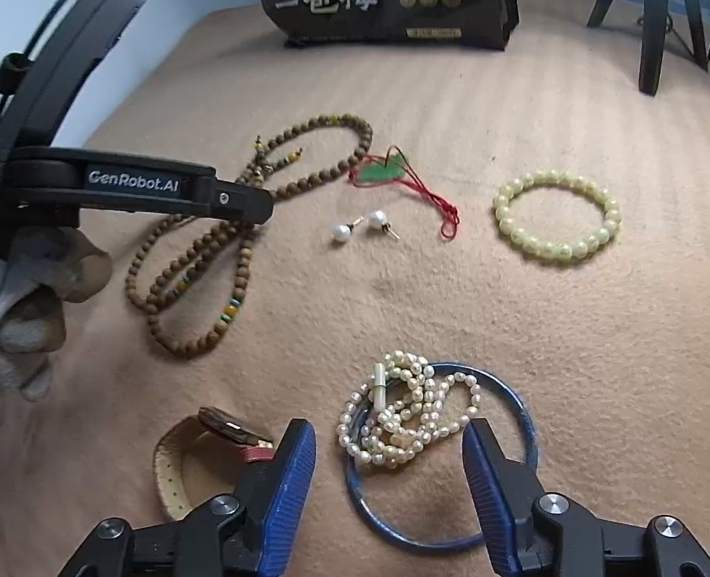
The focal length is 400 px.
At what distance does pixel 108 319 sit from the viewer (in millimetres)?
224

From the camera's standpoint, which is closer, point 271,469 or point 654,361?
point 271,469

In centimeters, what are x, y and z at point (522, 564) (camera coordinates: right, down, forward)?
(3.1, 5.3, 5.8)

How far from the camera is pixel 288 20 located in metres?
0.334

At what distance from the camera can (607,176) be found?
0.579 ft

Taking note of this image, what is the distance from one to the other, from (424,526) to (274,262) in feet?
0.467

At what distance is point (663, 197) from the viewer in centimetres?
16.0

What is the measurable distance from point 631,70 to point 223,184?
1.021 feet

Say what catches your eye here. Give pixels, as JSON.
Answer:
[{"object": "pearl strand", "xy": [397, 413]}, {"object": "blue bangle", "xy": [443, 546]}]

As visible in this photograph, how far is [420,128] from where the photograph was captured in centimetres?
23.0

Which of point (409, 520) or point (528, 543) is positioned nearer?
point (528, 543)

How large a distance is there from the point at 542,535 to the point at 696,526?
9.5cm

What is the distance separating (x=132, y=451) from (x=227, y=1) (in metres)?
0.718

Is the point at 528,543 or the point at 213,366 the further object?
the point at 213,366

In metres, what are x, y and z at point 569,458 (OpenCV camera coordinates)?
(0.076, 0.059, 0.117)

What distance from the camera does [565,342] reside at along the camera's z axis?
5.49 inches

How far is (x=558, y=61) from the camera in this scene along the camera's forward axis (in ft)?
0.808

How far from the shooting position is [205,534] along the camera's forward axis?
0.067m
